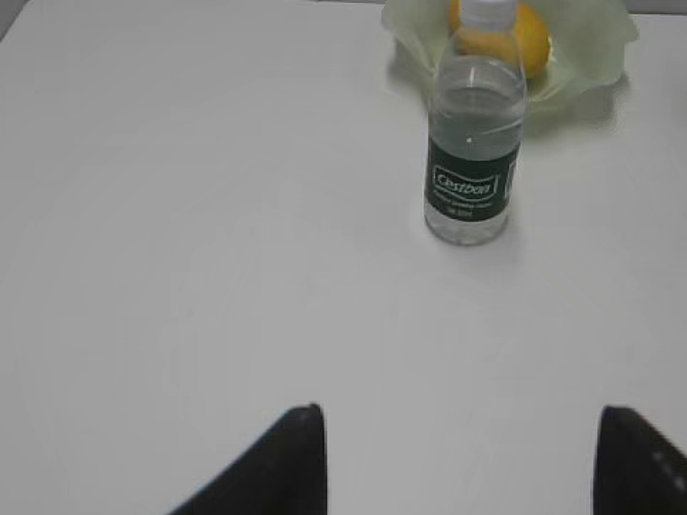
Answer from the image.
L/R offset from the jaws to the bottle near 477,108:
14 millimetres to the right
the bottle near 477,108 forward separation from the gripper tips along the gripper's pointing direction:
309 millimetres
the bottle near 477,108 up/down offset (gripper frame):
19 millimetres up
